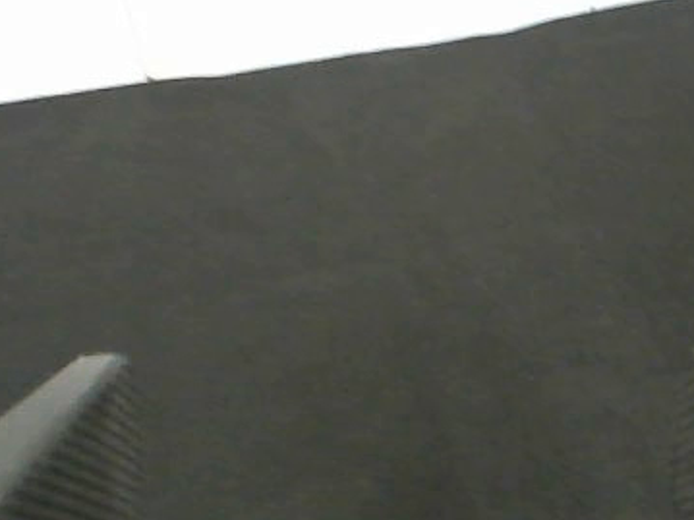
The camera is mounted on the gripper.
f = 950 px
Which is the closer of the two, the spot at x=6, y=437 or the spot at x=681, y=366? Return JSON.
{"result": "spot at x=6, y=437"}
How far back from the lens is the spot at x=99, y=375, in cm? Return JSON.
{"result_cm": 11.1}
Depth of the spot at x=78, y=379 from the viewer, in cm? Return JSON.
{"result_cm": 11.2}
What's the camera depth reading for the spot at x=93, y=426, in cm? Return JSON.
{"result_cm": 10.7}
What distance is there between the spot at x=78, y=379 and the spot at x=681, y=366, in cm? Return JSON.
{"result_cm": 32.9}
